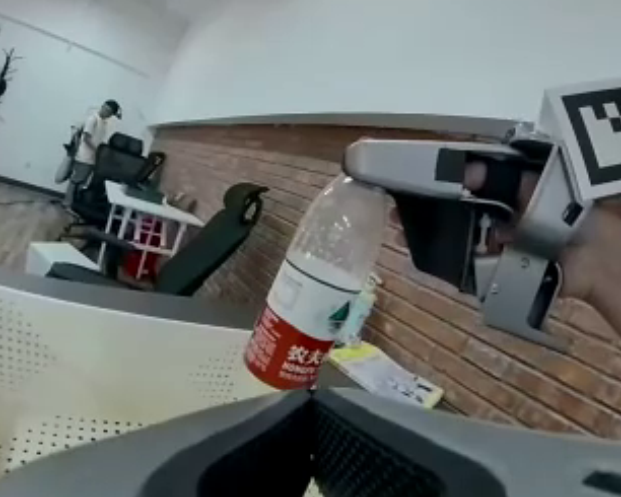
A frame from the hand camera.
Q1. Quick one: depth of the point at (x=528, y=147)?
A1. 0.142 m

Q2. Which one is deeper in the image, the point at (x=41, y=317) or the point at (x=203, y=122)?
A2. the point at (x=203, y=122)

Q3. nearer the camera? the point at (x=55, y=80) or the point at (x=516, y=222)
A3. the point at (x=516, y=222)

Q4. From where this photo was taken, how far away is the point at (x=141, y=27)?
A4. 3.496 m

